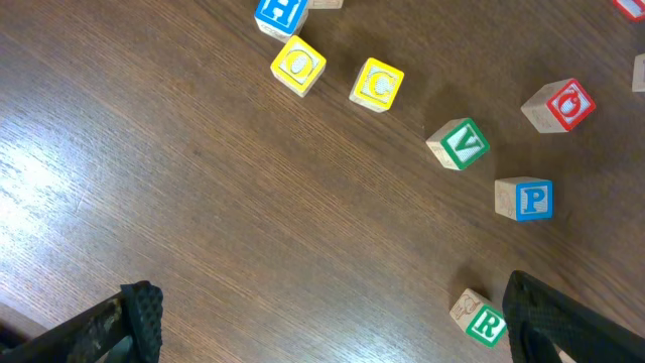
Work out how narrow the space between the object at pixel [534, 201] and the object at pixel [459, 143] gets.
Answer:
3.9 centimeters
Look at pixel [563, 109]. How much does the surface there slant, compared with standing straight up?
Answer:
89°
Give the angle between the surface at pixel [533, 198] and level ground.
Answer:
1°
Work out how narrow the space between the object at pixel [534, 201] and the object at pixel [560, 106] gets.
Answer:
4.0 centimeters
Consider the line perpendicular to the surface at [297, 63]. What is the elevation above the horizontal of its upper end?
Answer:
90°
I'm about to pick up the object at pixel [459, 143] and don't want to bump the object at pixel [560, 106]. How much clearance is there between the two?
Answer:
5.1 centimeters
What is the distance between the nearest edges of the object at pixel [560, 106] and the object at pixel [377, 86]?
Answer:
10.9 centimeters
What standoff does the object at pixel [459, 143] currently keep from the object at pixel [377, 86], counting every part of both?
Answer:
4.3 centimeters
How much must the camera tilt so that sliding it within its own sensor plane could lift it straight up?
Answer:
83°
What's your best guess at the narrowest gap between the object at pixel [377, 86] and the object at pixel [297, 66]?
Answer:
2.5 centimeters
